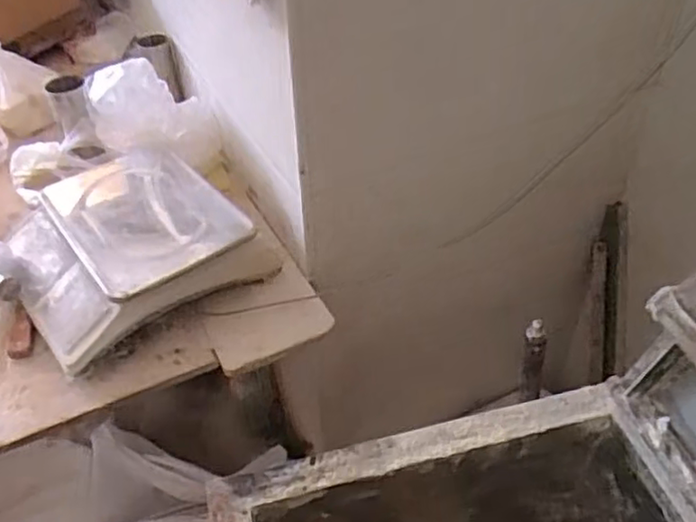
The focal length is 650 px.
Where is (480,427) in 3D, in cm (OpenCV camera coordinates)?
(13.9, 17.7, 69.1)

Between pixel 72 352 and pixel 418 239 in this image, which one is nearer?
pixel 72 352

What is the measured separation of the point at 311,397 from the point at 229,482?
855 mm

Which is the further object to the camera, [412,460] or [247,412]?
[247,412]

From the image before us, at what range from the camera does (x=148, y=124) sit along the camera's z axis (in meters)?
1.121

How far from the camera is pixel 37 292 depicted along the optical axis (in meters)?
0.956

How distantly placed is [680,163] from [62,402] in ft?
3.562

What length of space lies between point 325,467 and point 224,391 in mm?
958

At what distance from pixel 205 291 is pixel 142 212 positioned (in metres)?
0.179

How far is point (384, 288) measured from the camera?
106.4cm

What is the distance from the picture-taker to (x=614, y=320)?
1.361 metres

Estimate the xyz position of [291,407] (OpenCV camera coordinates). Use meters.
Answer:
(-0.134, 0.346, 1.533)

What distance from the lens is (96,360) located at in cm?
83.8

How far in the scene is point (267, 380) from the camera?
1538mm

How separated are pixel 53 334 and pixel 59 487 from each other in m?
0.606

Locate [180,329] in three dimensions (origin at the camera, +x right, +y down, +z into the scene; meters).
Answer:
(-0.235, 0.096, 0.906)

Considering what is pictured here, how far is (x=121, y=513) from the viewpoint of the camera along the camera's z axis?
4.391 ft

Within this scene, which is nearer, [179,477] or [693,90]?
[693,90]

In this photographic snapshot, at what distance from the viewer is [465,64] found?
1.085 m

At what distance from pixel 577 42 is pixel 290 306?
0.706 m

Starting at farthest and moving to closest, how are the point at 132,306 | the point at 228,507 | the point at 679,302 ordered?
1. the point at 132,306
2. the point at 228,507
3. the point at 679,302

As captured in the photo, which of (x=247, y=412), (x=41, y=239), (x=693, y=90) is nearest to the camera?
(x=41, y=239)

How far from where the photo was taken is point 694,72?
1.089m
